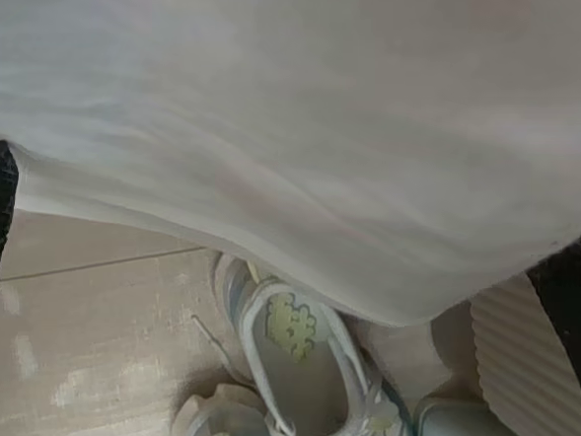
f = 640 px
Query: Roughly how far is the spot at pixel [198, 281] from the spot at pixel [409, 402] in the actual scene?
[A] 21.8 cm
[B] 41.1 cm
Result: A
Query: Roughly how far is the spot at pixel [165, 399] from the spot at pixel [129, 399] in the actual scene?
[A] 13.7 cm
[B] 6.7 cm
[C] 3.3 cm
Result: C
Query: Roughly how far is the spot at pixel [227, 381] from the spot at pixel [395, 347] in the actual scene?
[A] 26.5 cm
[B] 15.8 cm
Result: B
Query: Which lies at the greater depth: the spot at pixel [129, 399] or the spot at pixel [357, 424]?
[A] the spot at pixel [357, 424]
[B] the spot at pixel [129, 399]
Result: B
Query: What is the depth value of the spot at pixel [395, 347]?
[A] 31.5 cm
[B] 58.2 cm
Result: B
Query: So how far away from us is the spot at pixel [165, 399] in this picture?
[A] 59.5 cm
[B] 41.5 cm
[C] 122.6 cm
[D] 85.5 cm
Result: A
